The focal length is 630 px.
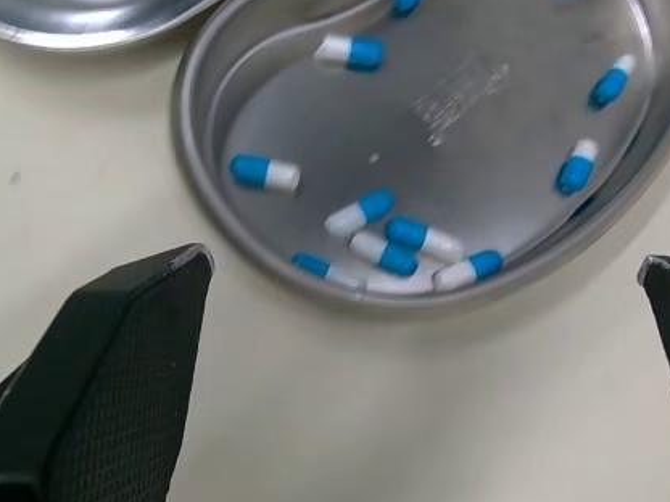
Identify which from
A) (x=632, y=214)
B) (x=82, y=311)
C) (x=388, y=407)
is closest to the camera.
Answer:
(x=82, y=311)

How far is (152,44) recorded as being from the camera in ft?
0.636

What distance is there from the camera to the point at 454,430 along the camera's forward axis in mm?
175

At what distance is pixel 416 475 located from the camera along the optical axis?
6.72 inches

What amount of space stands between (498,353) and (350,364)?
0.143 feet

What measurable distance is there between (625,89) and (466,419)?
0.406ft

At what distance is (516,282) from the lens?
6.67 inches

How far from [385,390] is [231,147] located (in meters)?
0.084

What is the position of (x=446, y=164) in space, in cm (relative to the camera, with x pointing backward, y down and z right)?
(-19.7, -2.7, 3.6)

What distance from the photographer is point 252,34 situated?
18.7 centimetres

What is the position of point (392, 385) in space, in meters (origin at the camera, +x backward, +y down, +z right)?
(-0.177, 0.038, 0.016)

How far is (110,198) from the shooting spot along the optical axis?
0.599 ft

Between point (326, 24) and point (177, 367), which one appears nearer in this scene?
point (177, 367)

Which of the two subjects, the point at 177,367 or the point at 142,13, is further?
the point at 142,13

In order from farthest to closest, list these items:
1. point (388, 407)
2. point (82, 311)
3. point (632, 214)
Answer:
point (632, 214) → point (388, 407) → point (82, 311)

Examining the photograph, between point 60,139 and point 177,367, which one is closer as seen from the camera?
point 177,367

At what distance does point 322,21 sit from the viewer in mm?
198

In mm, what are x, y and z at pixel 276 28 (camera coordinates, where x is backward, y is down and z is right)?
(-192, -68, -18)

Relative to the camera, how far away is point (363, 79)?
0.658 ft

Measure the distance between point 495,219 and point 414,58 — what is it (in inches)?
2.35

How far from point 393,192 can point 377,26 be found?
5.7 centimetres

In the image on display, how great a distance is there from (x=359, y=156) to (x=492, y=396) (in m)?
0.082

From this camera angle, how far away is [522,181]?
19.8cm
